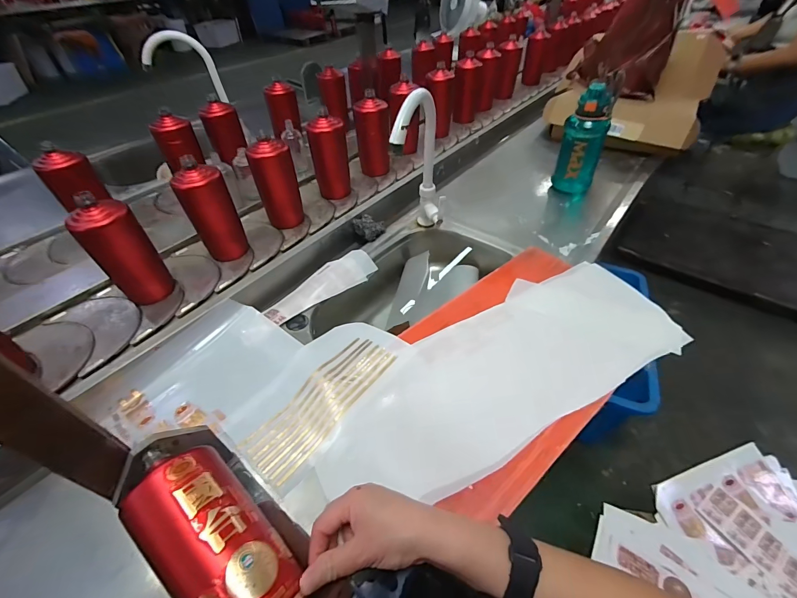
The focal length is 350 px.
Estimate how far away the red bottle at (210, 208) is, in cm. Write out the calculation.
Edge pixels: (183, 156), (240, 258)
Actual size ≈ 21.8 cm
Size in the image = sqrt((240 - 183)^2 + (258 - 156)^2) = 117 px
Depth = focal length * actual size / size in the image = 350 * 21.8 / 117 = 65.2 cm
